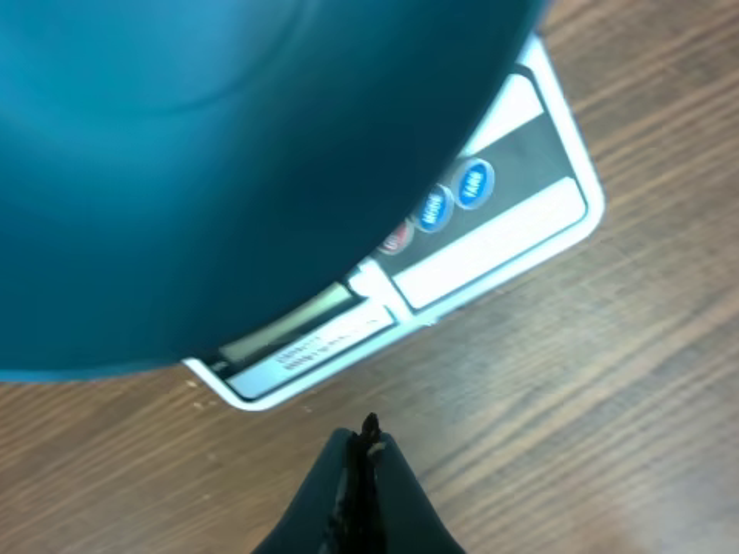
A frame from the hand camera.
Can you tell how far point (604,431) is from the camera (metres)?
approximately 0.215 metres
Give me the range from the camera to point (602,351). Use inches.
approximately 7.8 inches
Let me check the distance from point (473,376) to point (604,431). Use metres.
approximately 0.066 metres
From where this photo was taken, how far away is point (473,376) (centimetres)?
approximately 20.3 centimetres
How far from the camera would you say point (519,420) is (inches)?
approximately 8.4 inches
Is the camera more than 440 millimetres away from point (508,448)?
no
